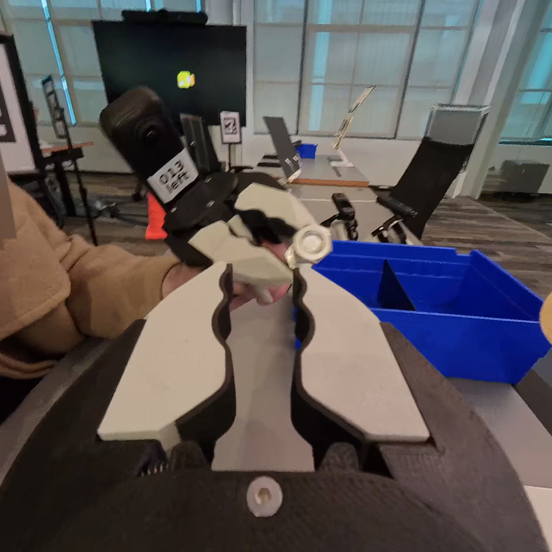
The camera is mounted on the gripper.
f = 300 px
### Is the spot at <62, 17> farther from the camera than the spot at <266, 300>? Yes or no?
yes

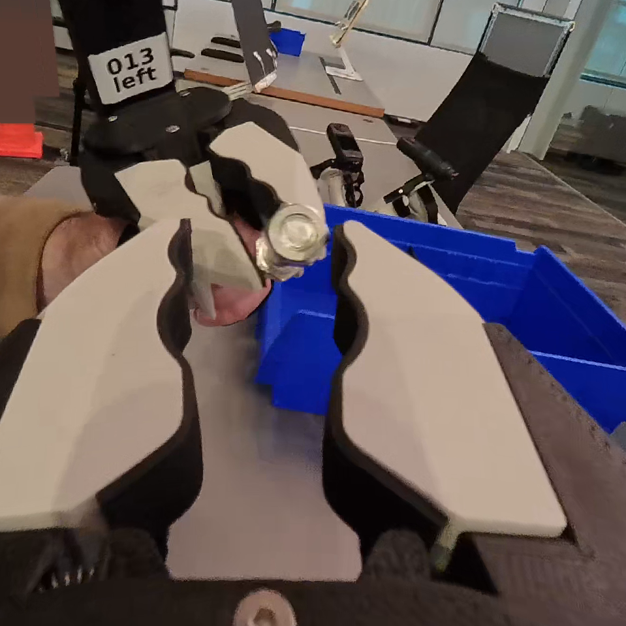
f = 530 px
### Is the spot at <562, 114> farther from the camera than the nut @ <271, 264>? Yes or no?
yes

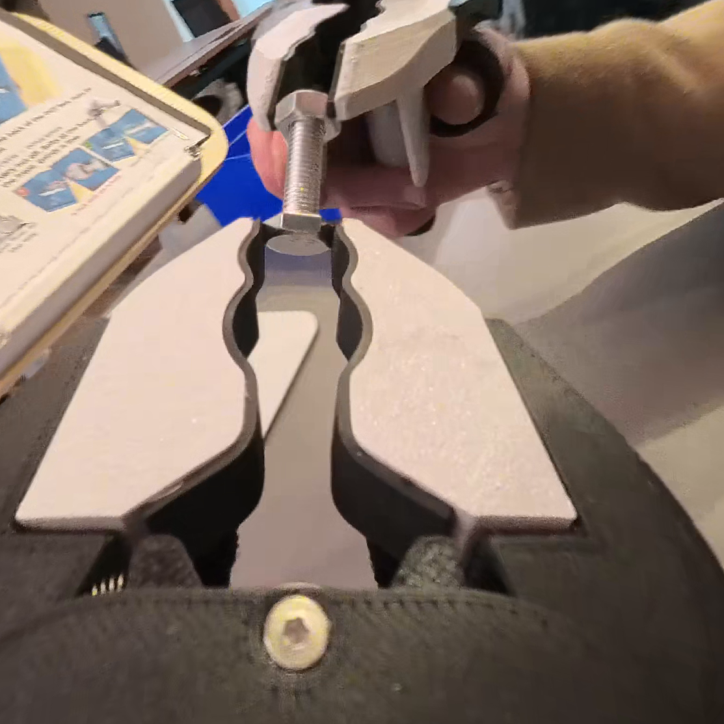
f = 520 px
### Is the spot at <250, 198> farther from the camera than the nut @ <302, 220>? Yes or no?
yes

